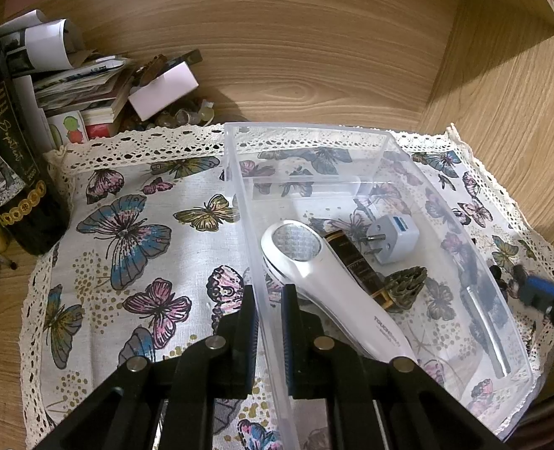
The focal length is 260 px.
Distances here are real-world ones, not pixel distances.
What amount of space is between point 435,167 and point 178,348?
16.95 inches

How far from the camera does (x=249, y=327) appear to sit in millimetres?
87

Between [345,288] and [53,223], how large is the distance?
26.3 cm

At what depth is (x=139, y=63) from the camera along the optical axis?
244 millimetres

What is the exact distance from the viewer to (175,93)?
23.0cm

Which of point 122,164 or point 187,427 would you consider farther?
point 122,164

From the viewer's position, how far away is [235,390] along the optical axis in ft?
0.21

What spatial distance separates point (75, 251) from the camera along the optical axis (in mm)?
174

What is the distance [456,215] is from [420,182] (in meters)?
0.15

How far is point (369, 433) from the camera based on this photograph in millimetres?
42

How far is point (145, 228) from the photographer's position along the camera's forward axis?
202 millimetres

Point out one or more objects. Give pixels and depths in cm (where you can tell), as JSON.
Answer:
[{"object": "butterfly cloth", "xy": [137, 225], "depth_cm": 20.1}, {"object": "white plug adapter", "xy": [391, 240], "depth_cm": 19.8}, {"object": "clear plastic bin", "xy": [376, 141]}]

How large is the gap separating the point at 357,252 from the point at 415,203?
0.07 meters

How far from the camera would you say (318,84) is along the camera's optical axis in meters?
0.35

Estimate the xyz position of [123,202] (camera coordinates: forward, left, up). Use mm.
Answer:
(210, 144, 21)

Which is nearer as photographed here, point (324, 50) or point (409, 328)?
point (409, 328)

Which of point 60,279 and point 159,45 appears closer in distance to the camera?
point 60,279

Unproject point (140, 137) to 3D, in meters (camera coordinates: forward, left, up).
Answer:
(0.220, 0.135, 0.088)
